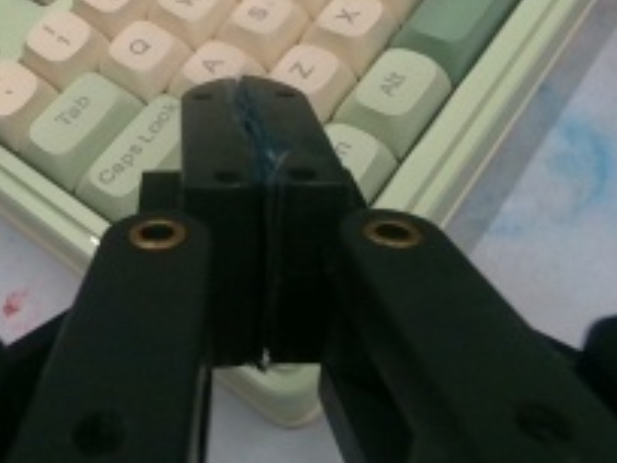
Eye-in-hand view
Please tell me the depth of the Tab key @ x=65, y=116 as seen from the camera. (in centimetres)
14.4 cm

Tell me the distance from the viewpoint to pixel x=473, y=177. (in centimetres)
15.7 cm

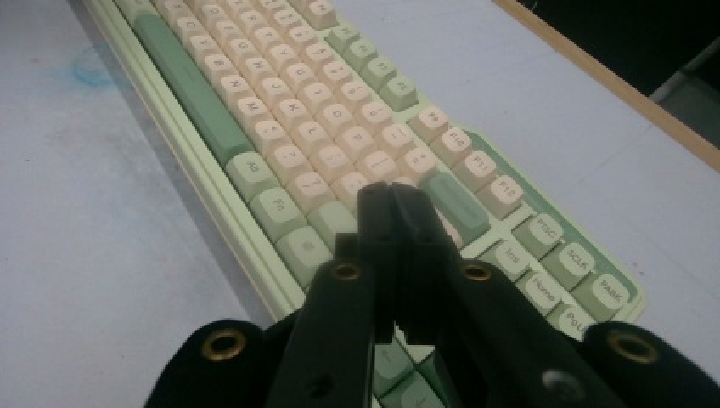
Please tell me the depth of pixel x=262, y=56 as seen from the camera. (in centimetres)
22.4 cm

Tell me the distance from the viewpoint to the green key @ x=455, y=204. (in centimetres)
17.8 cm

